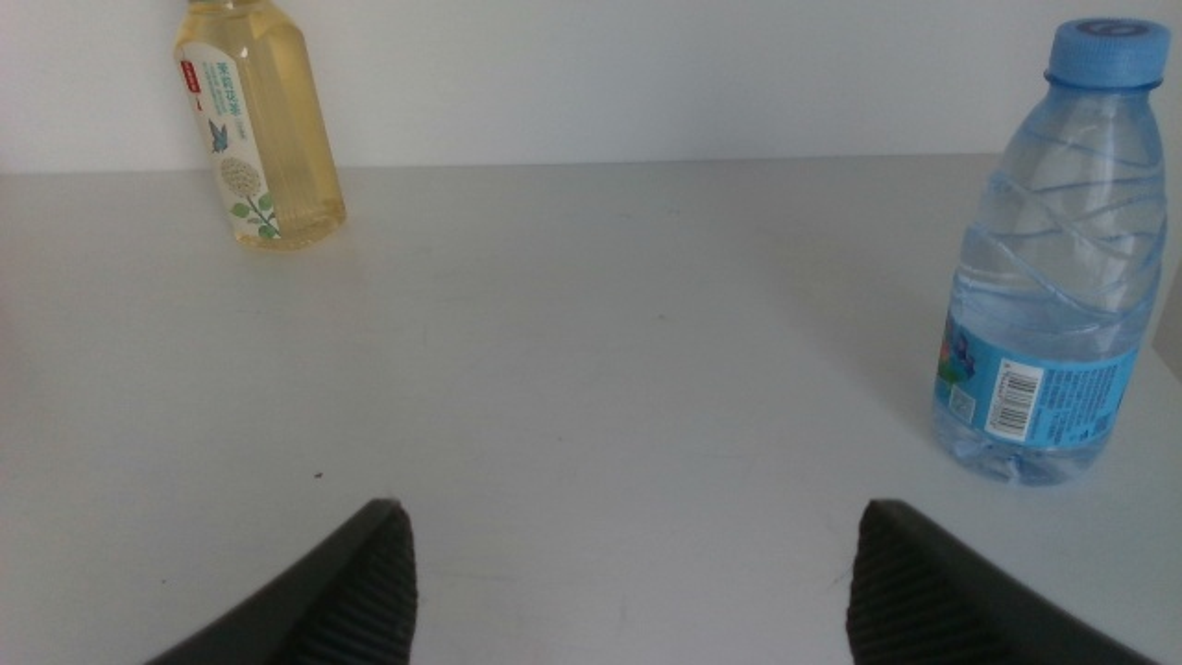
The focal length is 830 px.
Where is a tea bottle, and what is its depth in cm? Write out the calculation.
Location: (257, 122)
Opposite edges: (203, 138), (319, 100)
Size in pixels = sqrt((319 - 203)^2 + (138 - 100)^2) = 122 px
Real size: about 7.1 cm
Distance from the camera = focal length * real size / size in pixels = 830 * 7.1 / 122 = 48.3 cm
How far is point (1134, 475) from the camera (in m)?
0.331
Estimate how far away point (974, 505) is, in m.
0.323
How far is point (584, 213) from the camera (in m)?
0.553
